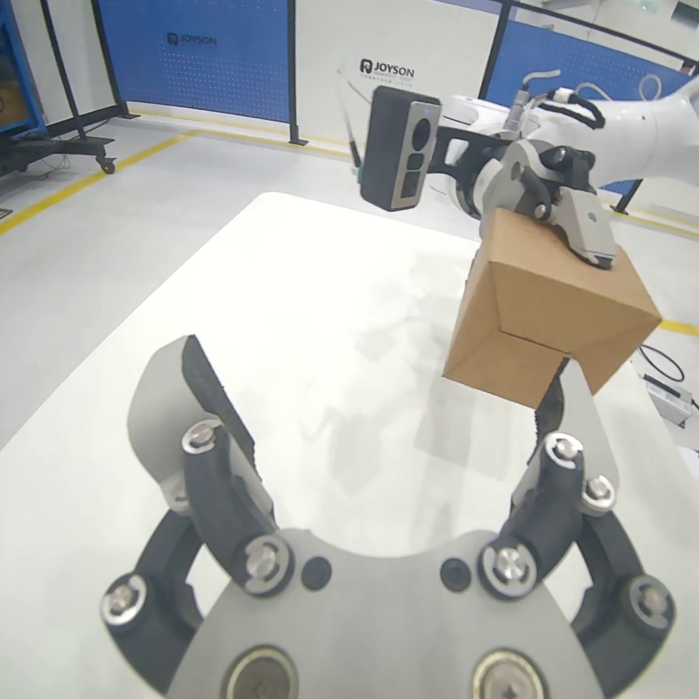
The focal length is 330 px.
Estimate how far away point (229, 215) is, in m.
1.700
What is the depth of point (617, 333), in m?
0.149
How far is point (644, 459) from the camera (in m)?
0.324
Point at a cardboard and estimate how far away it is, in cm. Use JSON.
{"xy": [534, 307], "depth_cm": 15.2}
